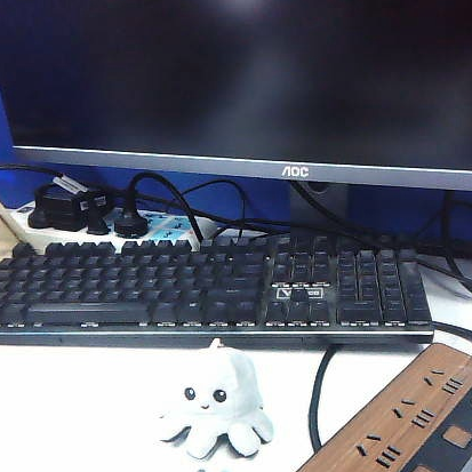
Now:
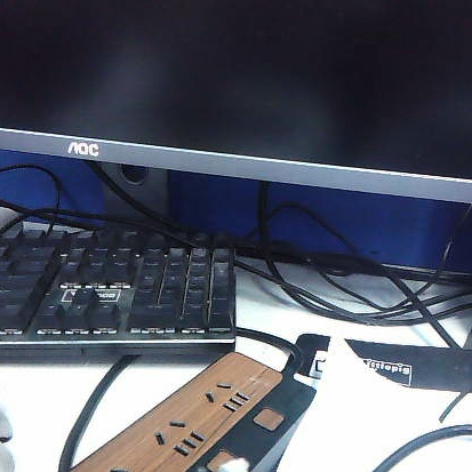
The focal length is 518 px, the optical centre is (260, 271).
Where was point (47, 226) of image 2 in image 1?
[238, 232]
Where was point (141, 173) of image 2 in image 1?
[326, 185]
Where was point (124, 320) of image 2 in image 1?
[332, 314]
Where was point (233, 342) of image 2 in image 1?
[432, 334]
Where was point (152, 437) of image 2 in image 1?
[391, 411]
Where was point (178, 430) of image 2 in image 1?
[410, 407]
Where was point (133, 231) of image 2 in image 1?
[323, 236]
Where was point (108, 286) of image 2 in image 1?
[310, 284]
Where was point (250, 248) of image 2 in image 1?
[421, 246]
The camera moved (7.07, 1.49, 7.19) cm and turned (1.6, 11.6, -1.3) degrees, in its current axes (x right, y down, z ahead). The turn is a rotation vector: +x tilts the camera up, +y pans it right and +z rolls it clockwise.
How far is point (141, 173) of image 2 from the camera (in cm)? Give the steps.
Match in image 1: (326, 185)
Lens distortion: small
With the camera's turn undone = (326, 185) rotated by (-1.6, -11.6, 1.3) degrees = (222, 201)
Shift in x = 222 − 141 = 81 px
Pixels from centre = 222 − 260 = -38 px
Depth = (focal length × move right − pixels from centre × move ahead) ÷ shift = (518 × 7.07 − (-38) × 7.19) ÷ 81 = (3662.26 − (-273.22)) ÷ 81 = 3935.48 ÷ 81 = 48.6 cm
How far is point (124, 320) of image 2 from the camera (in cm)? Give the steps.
Match in image 1: (332, 314)
Lens distortion: small
With the camera's turn undone = (332, 314) rotated by (-1.6, -11.6, 1.3) degrees = (226, 329)
Shift in x = 226 − 124 = 102 px
Pixels from centre = 226 − 260 = -34 px
Depth = (focal length × move right − pixels from centre × move ahead) ÷ shift = (518 × 7.07 − (-34) × 7.19) ÷ 102 = (3662.26 − (-244.46)) ÷ 102 = 3906.72 ÷ 102 = 38.3 cm
